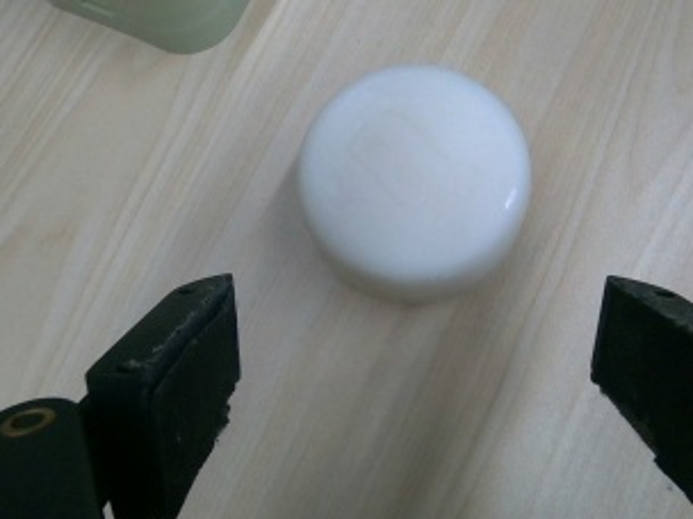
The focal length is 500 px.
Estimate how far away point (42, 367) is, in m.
0.166
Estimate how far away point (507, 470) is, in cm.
15.0
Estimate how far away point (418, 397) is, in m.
0.156
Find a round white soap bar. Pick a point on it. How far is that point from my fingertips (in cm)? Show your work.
Where the fingertips would meet: at (416, 306), depth ≈ 11.4 cm
Round white soap bar: at (416, 180), depth ≈ 13.1 cm
Ahead = object depth - fingertip depth = 13.1 - 11.4 = 1.7 cm
Right of the fingertips ≈ 0.2 cm
Down from the fingertips ≈ -3.2 cm
Straight-line distance = √(ahead² + right² + down²) = √(1.7² + 0.2² + (-3.2)²) = 3.6 cm
